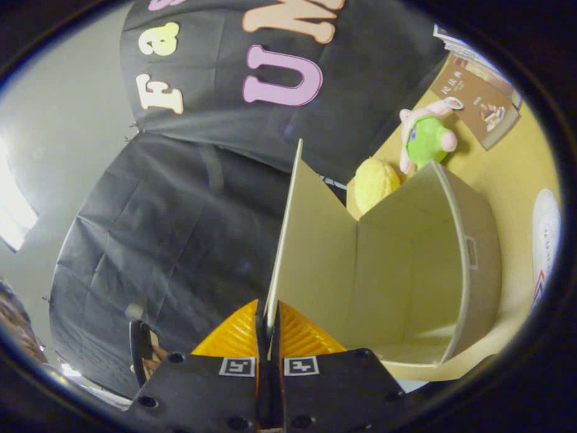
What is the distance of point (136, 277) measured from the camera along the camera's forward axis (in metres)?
0.61

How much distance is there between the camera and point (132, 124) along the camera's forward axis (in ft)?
3.21

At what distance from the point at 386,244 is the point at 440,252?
114mm

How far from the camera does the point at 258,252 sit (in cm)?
77.8

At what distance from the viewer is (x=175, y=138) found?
99.0 cm

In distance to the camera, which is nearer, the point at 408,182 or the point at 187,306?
the point at 408,182

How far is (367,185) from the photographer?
0.53 meters

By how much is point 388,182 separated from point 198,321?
2.625 feet

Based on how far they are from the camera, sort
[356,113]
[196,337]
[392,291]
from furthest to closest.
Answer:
1. [356,113]
2. [196,337]
3. [392,291]

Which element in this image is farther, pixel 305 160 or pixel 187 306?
pixel 305 160

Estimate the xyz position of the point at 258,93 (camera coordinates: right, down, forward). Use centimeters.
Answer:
(-10.7, -58.7, 69.2)

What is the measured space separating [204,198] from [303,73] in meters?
0.72

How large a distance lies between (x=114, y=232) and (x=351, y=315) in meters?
0.96

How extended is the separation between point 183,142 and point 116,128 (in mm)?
616

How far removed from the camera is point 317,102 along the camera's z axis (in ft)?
2.19

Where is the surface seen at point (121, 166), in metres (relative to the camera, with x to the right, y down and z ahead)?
(-0.922, -0.336, 0.825)

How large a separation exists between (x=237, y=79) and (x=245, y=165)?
0.49 meters

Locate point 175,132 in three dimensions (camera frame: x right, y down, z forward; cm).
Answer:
(-65.5, -58.5, 98.1)

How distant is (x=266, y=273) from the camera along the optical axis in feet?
2.45

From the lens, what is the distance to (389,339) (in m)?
0.25

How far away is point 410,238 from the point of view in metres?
0.37

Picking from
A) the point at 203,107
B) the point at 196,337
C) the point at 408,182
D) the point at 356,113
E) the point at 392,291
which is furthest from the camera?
the point at 203,107

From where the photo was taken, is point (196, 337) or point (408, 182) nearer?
point (408, 182)
